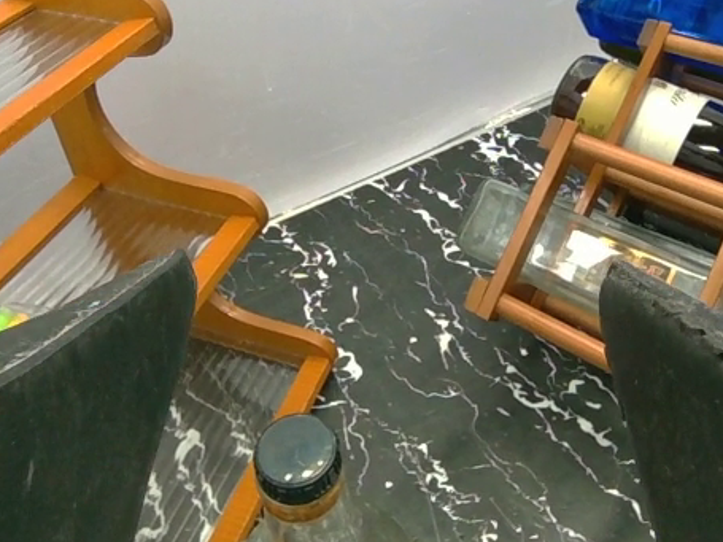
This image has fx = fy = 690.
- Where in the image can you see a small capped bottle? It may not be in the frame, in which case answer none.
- (297, 464)
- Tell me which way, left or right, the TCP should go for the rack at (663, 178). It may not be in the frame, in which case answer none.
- right
